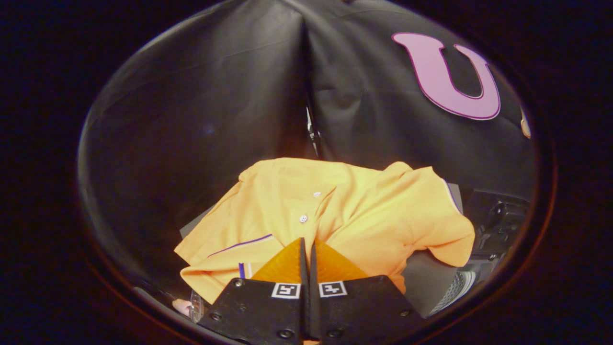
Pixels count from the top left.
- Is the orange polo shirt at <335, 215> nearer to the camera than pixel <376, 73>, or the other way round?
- The closer one is the orange polo shirt at <335, 215>.
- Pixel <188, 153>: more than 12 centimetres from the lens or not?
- Yes.
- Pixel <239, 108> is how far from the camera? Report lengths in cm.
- About 31.5 centimetres from the camera.
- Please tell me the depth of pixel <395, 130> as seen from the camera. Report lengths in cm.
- It's about 40.5 centimetres away.
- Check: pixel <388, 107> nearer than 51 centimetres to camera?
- Yes.
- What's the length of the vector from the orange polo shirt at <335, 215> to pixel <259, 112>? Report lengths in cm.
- About 34.7 centimetres.
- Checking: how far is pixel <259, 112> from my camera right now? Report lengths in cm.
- 35.2 centimetres or so.
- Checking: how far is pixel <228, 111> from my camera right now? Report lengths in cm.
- 30.2 centimetres.
